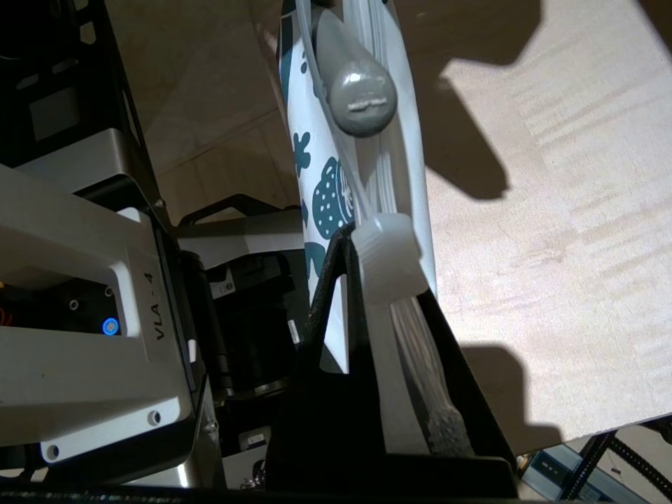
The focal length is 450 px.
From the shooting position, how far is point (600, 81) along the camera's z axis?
0.800ft

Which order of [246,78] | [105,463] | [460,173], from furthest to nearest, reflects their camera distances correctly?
[246,78] → [105,463] → [460,173]

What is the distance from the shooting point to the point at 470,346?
0.758 feet

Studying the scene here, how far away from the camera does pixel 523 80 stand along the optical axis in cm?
25.5

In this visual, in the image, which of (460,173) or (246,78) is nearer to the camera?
(460,173)

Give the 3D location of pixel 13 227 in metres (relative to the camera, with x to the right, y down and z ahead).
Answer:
(-0.192, -0.015, 0.264)

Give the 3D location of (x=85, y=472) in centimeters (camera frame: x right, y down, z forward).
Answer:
(-21.0, 18.6, 37.4)

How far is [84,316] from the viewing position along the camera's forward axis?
0.427 meters

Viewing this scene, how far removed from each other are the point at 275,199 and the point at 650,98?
972 mm

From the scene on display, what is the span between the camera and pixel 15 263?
30.3 cm

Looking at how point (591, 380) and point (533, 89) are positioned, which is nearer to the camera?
point (591, 380)

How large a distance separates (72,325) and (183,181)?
34.66 inches

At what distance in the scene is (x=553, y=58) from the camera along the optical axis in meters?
0.253

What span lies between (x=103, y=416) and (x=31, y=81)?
0.379m

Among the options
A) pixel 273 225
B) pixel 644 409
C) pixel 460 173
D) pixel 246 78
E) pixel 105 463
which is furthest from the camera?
pixel 246 78

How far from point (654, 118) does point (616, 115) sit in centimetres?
1.7

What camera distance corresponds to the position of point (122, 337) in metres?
0.329

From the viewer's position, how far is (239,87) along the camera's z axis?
4.115 feet

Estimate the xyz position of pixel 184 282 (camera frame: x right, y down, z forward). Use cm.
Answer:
(-15.6, 3.1, 46.4)

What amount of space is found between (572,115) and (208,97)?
1.204 metres

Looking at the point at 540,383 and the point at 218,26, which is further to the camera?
the point at 218,26

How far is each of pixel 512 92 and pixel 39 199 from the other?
11.93 inches

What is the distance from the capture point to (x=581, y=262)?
0.227m
